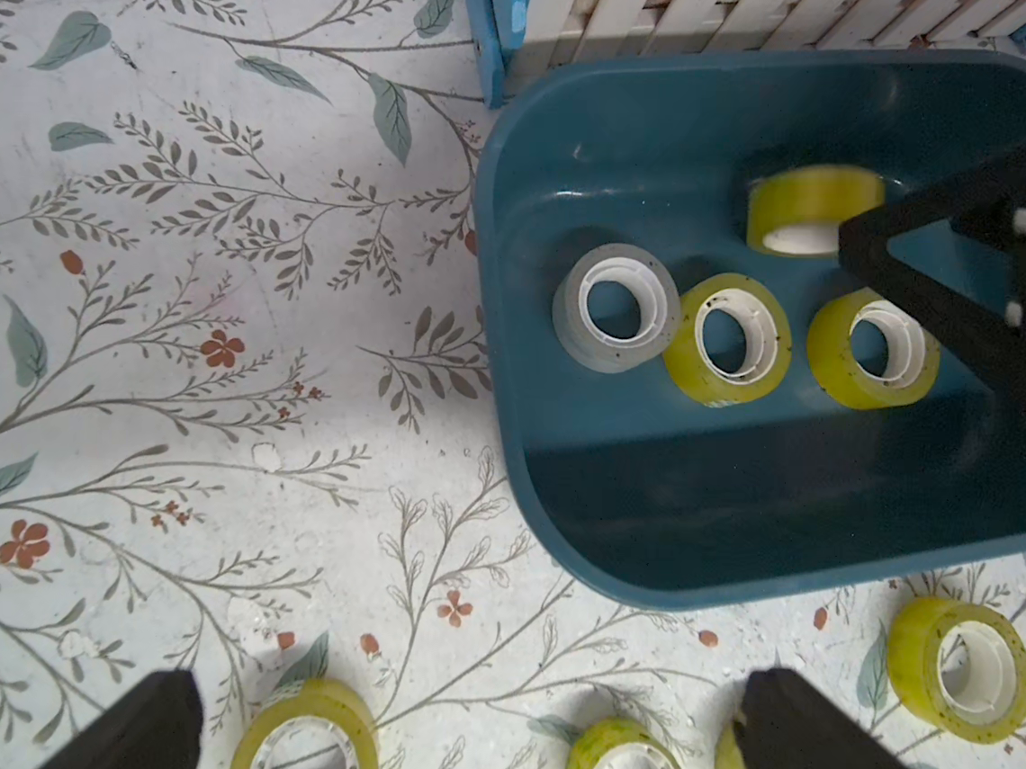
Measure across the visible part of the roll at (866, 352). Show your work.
Physical size ≈ 5.3 cm
Endpoints: (819, 312), (920, 398)
Size in pixels = sqrt((920 - 819)^2 + (398 - 312)^2) = 133 px
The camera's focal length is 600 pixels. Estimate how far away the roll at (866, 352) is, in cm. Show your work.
Depth = focal length * physical size / size in pixels = 600 * 5.3 / 133 = 23.9 cm
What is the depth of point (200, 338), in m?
0.233
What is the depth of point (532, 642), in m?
0.231
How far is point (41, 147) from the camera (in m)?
0.234
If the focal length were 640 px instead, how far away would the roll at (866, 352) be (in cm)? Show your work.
Depth = focal length * physical size / size in pixels = 640 * 5.3 / 133 = 25.5 cm
